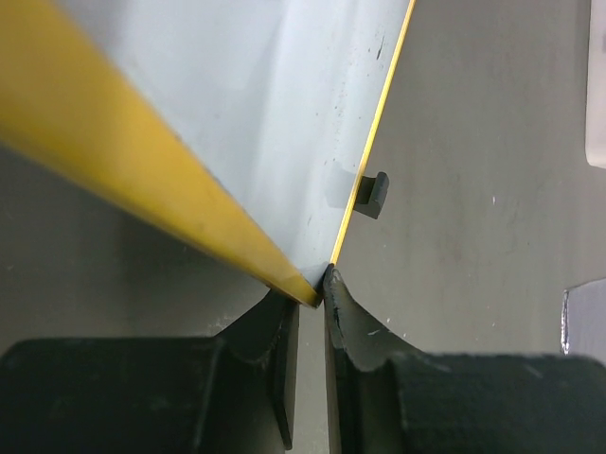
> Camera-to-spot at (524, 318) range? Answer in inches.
14.1 in
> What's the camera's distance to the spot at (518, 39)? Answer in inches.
12.3 in
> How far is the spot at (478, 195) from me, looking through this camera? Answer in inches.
11.1 in
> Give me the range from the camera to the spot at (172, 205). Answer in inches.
2.2 in
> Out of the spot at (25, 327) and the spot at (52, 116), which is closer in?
The spot at (52, 116)
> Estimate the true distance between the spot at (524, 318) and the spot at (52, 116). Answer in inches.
16.2 in
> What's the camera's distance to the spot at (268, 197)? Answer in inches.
3.4 in
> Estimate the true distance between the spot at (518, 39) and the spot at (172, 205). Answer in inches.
14.2 in
